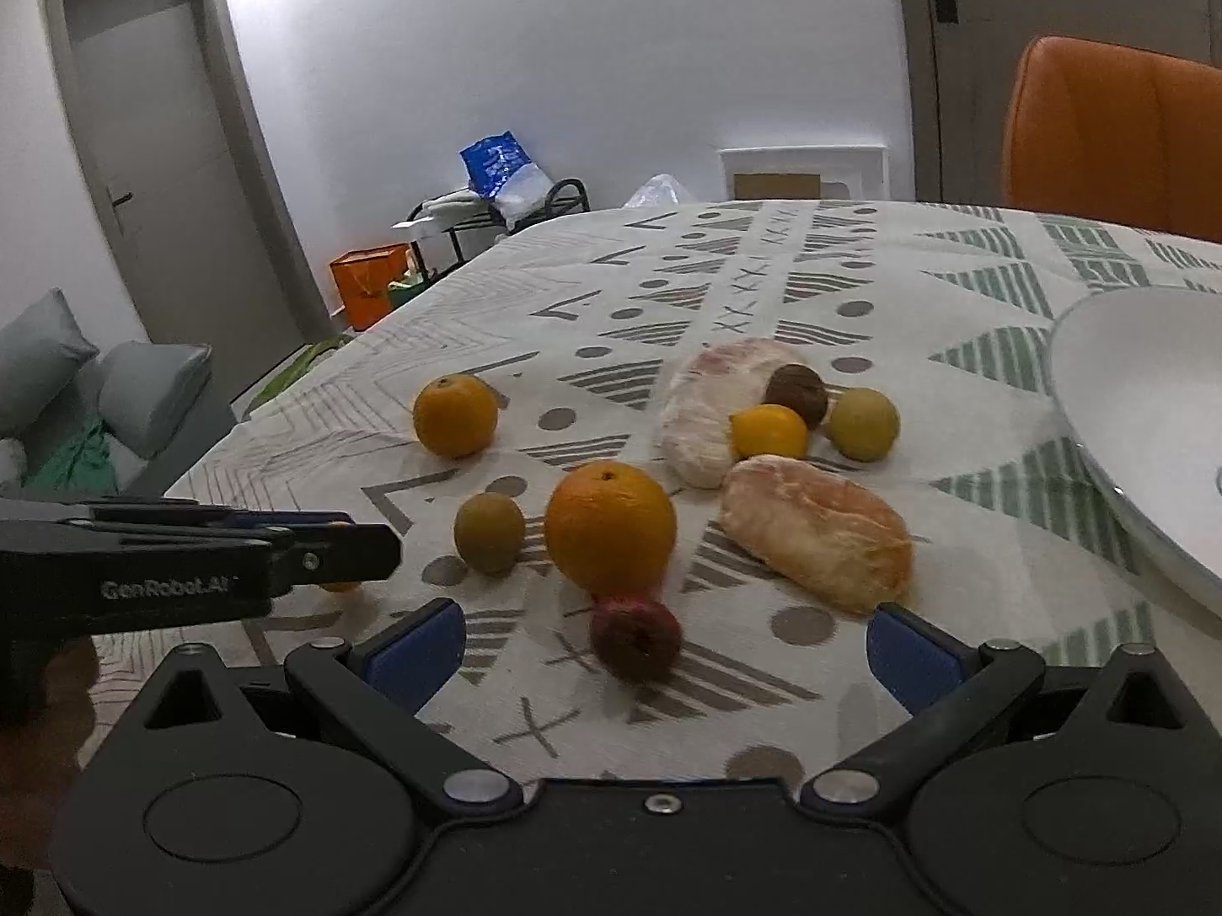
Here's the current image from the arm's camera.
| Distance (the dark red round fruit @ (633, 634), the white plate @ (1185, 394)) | 25 cm |
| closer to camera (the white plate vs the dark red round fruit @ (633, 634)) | the dark red round fruit |
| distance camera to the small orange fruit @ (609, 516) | 18 cm |
